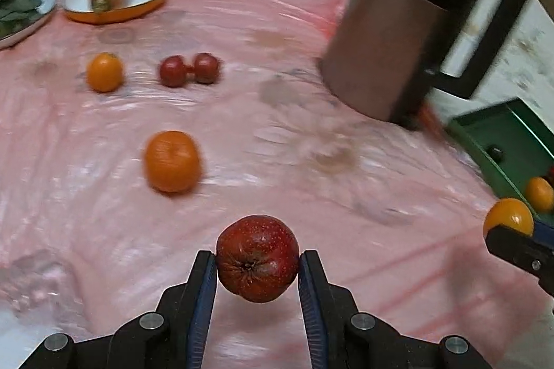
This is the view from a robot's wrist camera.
Say the black handle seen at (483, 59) is blown rightward. Does it drift toward the middle or the edge of the image?
Answer: the edge
If the black handle were pushed directly away from the small orange fruit seen at (169, 158), would it move to the left or right in the image?
Answer: right
To narrow the gap between the small orange fruit seen at (169, 158) and the small red fruit seen at (257, 250) by nudging only the small red fruit seen at (257, 250), which side of the small red fruit seen at (257, 250) do you touch, right or left, in the camera's view?
Answer: right
Lowering the maximum range of a depth filter until one of the small red fruit seen at (257, 250) or the black handle is dropped, which goes first?
Answer: the black handle
To drag a selection box from the center of the black handle to the center of the small red fruit seen at (257, 250) in top-origin pixel coordinates, would the y displacement be negative or positive?
Answer: positive
